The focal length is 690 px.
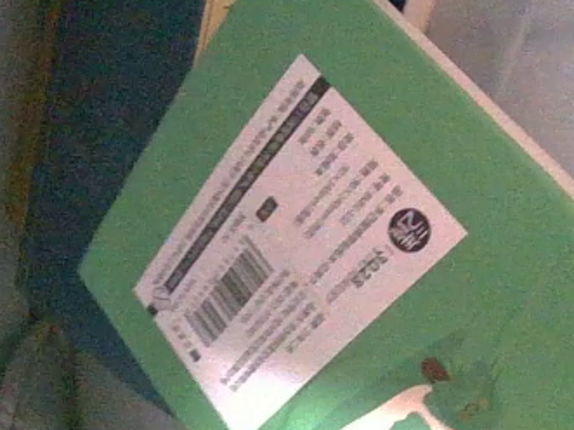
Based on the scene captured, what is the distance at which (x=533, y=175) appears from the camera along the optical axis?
0.313 ft

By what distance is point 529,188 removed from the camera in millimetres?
95

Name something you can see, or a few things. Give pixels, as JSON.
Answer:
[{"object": "small green book", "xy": [401, 326]}]

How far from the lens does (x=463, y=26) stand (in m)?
0.166

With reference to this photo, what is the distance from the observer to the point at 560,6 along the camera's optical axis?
15.1cm

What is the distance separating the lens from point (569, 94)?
0.148 m

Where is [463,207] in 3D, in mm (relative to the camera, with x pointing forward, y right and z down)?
(101, 25, -1)

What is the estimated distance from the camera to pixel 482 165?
100mm

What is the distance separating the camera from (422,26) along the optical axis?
0.172m

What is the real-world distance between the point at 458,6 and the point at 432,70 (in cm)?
7.0

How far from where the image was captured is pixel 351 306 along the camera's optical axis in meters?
0.112

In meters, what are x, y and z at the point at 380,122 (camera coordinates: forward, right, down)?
(0.110, 0.014, -0.014)
